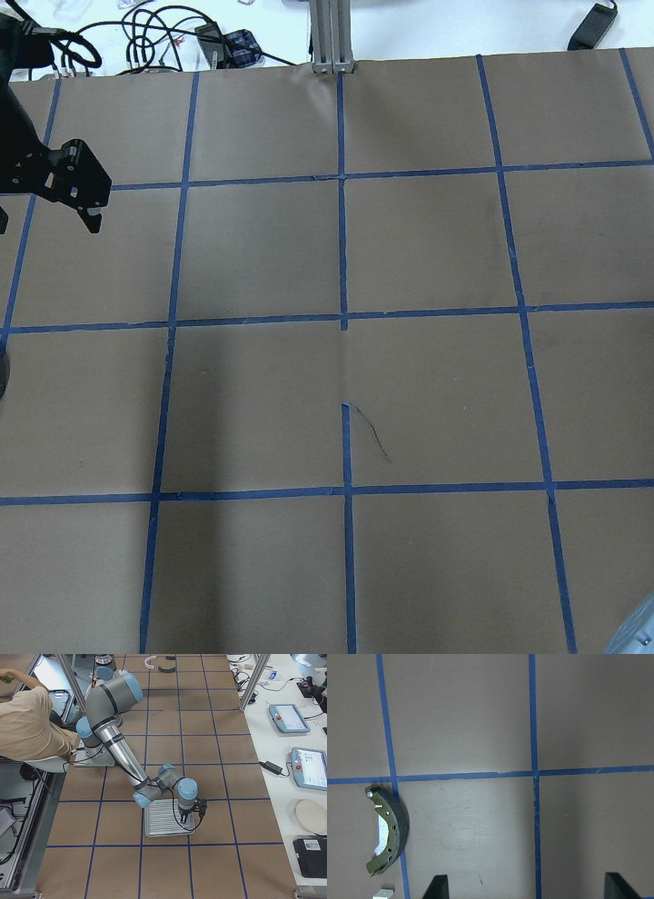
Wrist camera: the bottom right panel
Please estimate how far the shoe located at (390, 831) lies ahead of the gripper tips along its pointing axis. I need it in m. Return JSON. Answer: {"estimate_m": 0.262}
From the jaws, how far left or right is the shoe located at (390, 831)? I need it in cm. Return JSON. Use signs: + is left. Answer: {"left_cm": 20.5}
